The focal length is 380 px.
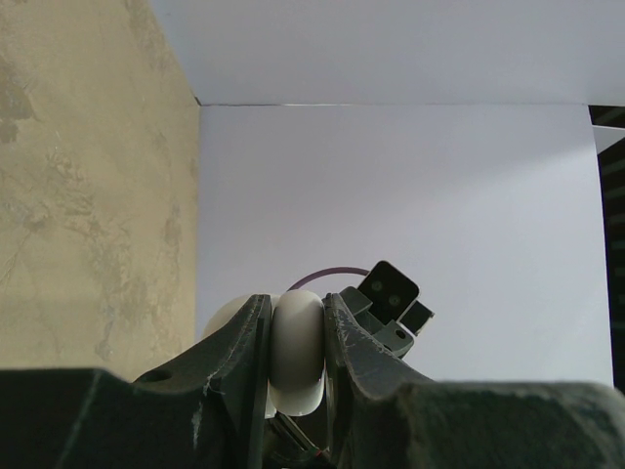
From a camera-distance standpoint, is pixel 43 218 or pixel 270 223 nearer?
pixel 43 218

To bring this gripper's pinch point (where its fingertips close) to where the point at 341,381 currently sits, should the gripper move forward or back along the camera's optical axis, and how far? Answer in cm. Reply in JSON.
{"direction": "back", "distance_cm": 7.5}

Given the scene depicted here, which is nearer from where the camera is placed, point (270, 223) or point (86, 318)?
point (86, 318)

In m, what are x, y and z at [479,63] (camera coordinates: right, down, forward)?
(0.317, -0.343, 0.738)

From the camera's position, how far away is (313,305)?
5.45 inches

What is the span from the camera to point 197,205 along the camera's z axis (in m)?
0.778

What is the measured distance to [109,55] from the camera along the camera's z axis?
40.9 cm

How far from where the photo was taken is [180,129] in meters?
0.665

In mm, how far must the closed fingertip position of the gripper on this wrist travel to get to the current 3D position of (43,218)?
257

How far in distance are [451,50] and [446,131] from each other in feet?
0.697

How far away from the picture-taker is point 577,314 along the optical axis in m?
0.837

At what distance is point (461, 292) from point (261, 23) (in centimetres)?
65.1

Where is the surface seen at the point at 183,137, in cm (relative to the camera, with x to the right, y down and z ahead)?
(-24.3, -18.2, 68.5)

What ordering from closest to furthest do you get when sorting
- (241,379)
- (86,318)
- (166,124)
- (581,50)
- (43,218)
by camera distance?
1. (241,379)
2. (43,218)
3. (86,318)
4. (166,124)
5. (581,50)

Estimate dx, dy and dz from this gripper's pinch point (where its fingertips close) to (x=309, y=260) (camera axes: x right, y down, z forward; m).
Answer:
(-0.009, 0.023, 0.652)

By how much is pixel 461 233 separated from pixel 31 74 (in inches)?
30.80

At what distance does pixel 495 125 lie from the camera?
2.910 feet

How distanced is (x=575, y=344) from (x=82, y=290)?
3.082 feet

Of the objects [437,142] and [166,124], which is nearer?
[166,124]

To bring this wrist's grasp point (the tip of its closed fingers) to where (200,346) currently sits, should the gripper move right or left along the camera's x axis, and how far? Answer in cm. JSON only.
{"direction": "left", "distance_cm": 2.0}

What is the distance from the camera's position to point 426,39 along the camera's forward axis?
2.186 feet

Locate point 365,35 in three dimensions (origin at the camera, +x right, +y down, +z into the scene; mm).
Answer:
(83, -349, 652)

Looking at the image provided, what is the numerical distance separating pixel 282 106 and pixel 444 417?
0.894 meters

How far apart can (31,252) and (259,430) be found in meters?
0.265

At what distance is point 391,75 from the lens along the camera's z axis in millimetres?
772

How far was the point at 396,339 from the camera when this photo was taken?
0.263 meters

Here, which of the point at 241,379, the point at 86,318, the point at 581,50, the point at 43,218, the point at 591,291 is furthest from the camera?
the point at 591,291
